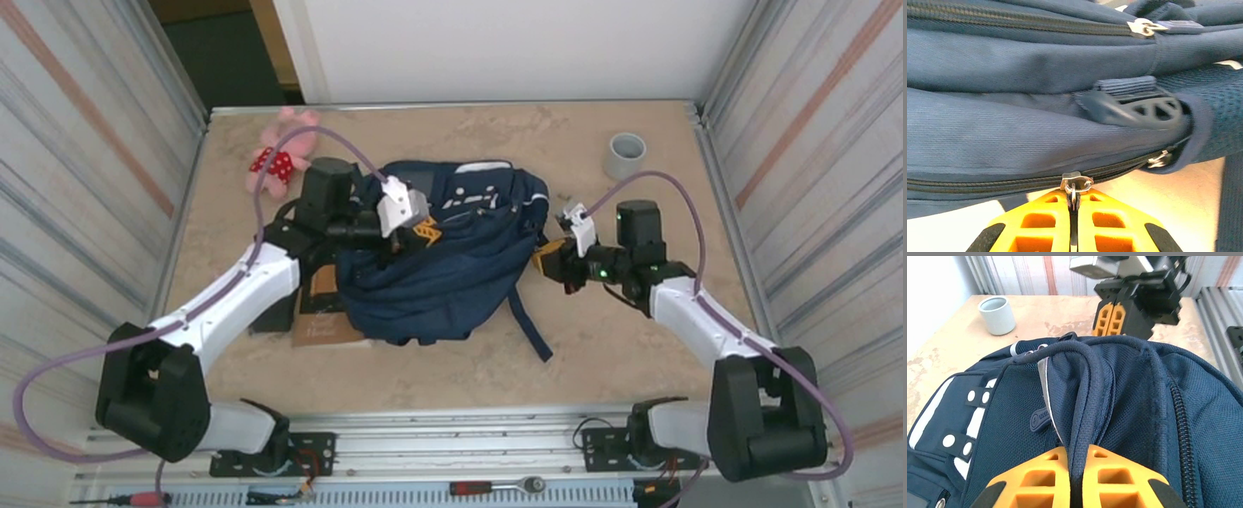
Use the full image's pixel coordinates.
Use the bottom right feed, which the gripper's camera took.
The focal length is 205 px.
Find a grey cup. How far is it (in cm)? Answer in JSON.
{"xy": [998, 315], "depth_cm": 48.5}
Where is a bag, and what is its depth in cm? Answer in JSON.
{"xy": [1143, 414], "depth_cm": 10.0}
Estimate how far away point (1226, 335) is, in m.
0.463
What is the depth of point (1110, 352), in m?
0.126
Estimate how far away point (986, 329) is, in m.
0.556
